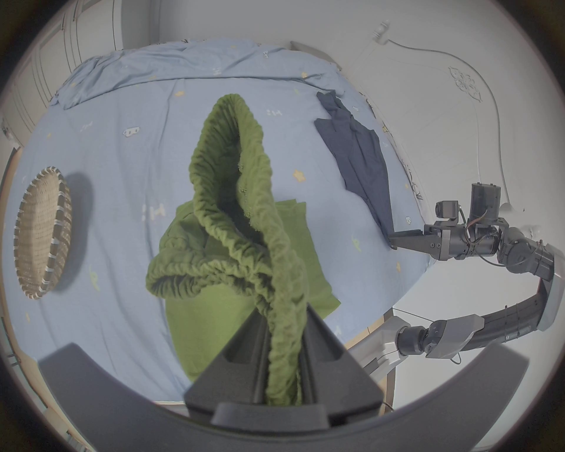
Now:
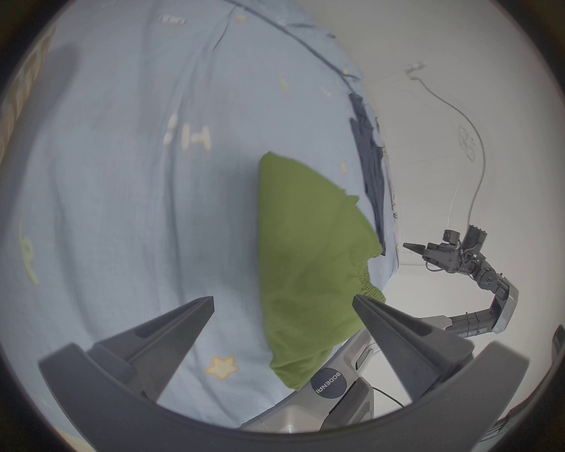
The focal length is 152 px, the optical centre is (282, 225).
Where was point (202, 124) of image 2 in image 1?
[159, 202]
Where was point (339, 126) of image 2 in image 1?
[292, 137]
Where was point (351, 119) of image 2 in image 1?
[317, 120]
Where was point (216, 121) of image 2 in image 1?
[166, 197]
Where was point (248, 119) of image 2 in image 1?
[186, 185]
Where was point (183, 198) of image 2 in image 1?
[155, 245]
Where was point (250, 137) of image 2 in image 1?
[188, 197]
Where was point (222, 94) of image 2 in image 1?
[167, 177]
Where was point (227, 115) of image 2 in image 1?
[172, 189]
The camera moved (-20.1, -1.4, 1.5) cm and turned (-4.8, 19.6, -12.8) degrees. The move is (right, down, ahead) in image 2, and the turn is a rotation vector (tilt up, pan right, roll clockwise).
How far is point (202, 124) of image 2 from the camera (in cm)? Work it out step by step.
Same point in image 1: (159, 202)
Lens distortion: too large to triangulate
Estimated depth ~ 12.8 cm
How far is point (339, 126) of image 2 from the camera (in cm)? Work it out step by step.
Same point in image 1: (292, 137)
Lens distortion: too large to triangulate
Estimated depth ~ 36.1 cm
